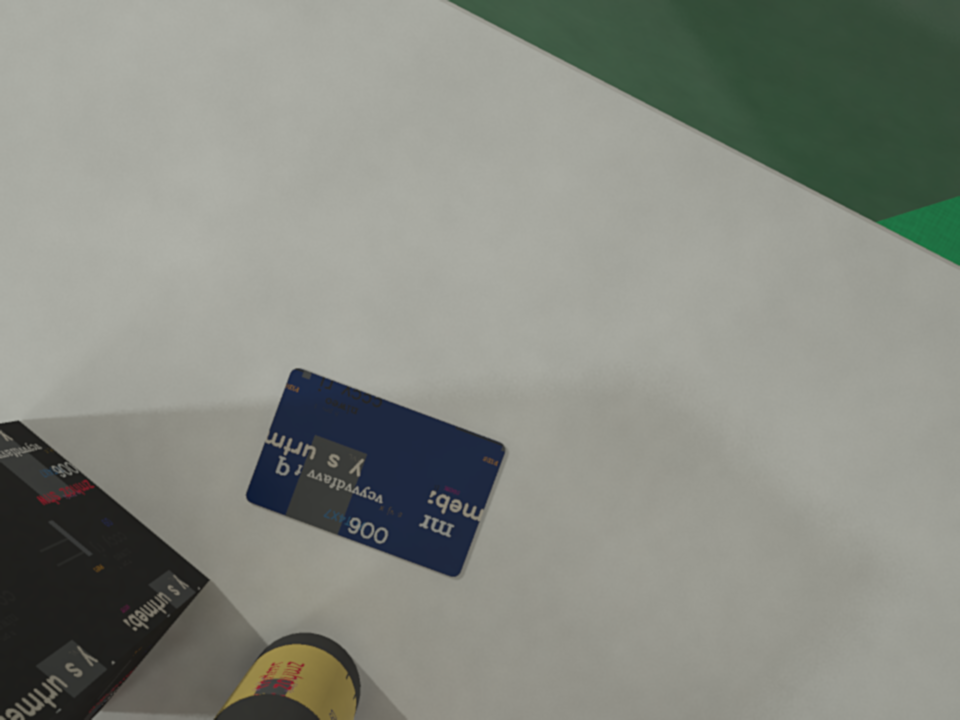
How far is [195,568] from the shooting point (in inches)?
14.12

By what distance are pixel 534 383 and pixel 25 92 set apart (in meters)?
0.219

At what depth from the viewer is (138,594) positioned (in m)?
0.309

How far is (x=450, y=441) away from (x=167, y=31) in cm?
18.6

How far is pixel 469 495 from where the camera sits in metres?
0.359

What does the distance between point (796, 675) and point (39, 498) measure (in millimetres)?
279

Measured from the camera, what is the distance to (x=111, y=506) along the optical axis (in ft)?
1.155

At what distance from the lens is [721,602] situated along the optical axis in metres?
0.361

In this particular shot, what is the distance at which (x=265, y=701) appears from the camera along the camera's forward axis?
11.45 inches

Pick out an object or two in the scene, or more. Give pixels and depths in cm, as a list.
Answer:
- card (375, 472): 35.9 cm

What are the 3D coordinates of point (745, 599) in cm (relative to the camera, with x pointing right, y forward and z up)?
(10.0, 36.1, -9.0)

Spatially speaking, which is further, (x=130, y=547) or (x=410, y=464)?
(x=410, y=464)

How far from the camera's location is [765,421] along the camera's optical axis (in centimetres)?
36.0

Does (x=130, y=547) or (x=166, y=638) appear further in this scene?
(x=166, y=638)

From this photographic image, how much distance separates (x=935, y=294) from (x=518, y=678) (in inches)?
8.39

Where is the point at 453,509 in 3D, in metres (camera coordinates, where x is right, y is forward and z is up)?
(-0.010, 0.359, -0.056)

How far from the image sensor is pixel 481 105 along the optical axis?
14.10 inches
